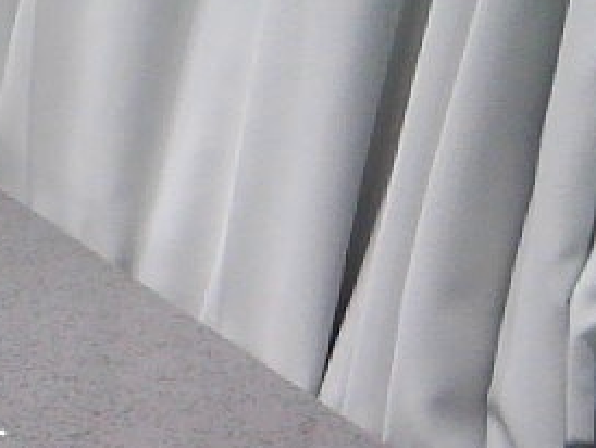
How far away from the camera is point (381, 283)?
23.97 inches

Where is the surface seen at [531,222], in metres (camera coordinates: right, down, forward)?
(0.114, 0.000, 0.535)

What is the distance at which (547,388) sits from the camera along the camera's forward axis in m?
0.536

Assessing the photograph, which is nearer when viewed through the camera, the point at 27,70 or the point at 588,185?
the point at 588,185

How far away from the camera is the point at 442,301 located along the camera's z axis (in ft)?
1.888

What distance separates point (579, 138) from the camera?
19.65 inches

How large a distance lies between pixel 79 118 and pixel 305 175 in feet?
0.744

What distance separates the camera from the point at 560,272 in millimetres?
518

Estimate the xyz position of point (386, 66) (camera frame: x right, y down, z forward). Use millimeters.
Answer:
(51, -91, 624)

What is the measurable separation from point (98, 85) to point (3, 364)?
24.3 centimetres

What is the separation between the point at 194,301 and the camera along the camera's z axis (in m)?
0.732

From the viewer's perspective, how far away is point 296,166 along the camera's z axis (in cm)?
64.3

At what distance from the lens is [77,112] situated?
2.578 ft

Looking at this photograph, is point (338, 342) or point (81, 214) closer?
point (338, 342)

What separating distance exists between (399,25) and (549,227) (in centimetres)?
16.5

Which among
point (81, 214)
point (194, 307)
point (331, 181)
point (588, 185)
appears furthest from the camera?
point (81, 214)

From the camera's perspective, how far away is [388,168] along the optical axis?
637 mm

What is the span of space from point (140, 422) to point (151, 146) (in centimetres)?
25.1

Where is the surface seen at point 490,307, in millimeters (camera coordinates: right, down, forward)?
(102, 45, 579)

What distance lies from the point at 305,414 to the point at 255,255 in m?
0.108

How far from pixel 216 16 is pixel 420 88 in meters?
0.207

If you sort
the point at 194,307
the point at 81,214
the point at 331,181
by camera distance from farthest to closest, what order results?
the point at 81,214 → the point at 194,307 → the point at 331,181

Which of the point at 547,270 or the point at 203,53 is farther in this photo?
the point at 203,53
